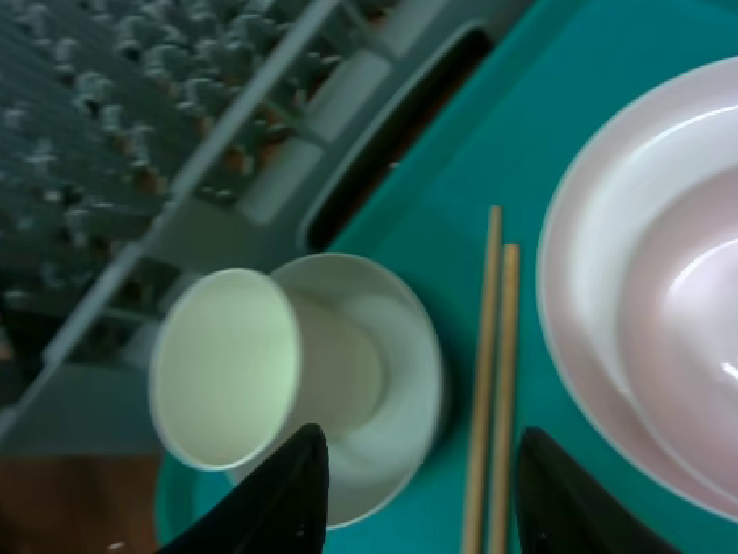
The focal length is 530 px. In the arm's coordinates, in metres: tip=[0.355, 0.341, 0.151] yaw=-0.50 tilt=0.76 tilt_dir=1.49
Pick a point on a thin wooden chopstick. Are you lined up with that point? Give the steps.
Thin wooden chopstick: pixel (490, 296)
Spot straight below the gripper: (545, 420)
Gap right in the picture ≈ -0.023 m
Gap up in the picture ≈ 0.057 m
Picture right, in the arm's axes = (cos(yaw), sin(yaw)) = (cos(-0.50), sin(-0.50)) = (0.878, -0.479)
Picture up, in the arm's axes = (-sin(yaw), cos(yaw)) = (0.479, 0.878)
Move = gap right * picture right + gap up * picture up = -0.023 * (0.878, -0.479) + 0.057 * (0.479, 0.878) = (0.007, 0.061) m
Goal = tip + move = (0.355, 0.341) + (0.007, 0.061) = (0.362, 0.402) m
Distance to move = sqrt(0.007^2 + 0.061^2) = 0.061 m
Lined up (within 0.02 m)? 0.061 >= 0.02, so no
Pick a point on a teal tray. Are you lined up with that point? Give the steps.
Teal tray: pixel (619, 29)
Spot straight below the gripper: (545, 420)
Gap right in the picture ≈ 0.048 m
Gap up in the picture ≈ 0.190 m
Picture right, in the arm's axes = (cos(yaw), sin(yaw)) = (cos(-0.50), sin(-0.50)) = (0.878, -0.479)
Picture up, in the arm's axes = (-sin(yaw), cos(yaw)) = (0.479, 0.878)
Move = gap right * picture right + gap up * picture up = 0.048 * (0.878, -0.479) + 0.190 * (0.479, 0.878) = (0.133, 0.144) m
Goal = tip + move = (0.355, 0.341) + (0.133, 0.144) = (0.488, 0.485) m
Distance to move = sqrt(0.133^2 + 0.144^2) = 0.196 m
Lined up (within 0.02 m)? 0.196 >= 0.02, so no
